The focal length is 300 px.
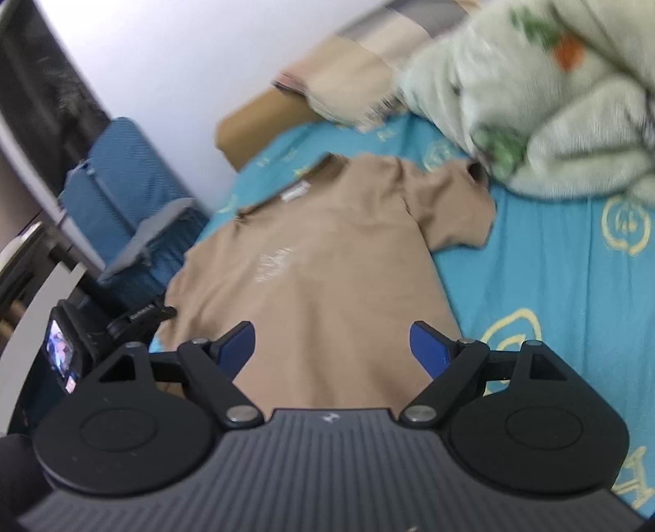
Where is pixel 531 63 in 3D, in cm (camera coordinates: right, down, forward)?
(19.5, -18.3, 20.5)

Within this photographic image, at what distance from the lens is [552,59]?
0.613ft

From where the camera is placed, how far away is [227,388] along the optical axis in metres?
0.065

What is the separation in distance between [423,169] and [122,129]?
127.8cm

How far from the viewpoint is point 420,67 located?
43.6 cm

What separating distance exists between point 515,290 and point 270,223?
0.418 m

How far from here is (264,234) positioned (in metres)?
0.516

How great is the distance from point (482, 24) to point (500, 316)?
0.318 m

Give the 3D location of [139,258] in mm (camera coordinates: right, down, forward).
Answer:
(-674, 26, 914)

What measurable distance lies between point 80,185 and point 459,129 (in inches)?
67.03

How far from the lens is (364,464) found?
42mm

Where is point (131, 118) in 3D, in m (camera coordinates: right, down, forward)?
(-0.891, -0.588, 1.038)

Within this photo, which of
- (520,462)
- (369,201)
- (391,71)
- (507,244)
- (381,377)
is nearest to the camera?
(520,462)

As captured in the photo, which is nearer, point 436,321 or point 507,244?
point 436,321

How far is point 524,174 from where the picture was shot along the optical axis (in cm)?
27.7

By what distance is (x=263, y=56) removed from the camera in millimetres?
915

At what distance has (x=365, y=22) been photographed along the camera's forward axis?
722 mm

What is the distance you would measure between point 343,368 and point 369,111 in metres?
0.629

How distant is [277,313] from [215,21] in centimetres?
108.7

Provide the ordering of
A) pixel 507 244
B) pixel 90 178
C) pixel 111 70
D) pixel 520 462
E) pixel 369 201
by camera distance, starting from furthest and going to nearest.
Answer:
pixel 90 178
pixel 111 70
pixel 369 201
pixel 507 244
pixel 520 462

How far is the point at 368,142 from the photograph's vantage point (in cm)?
61.8
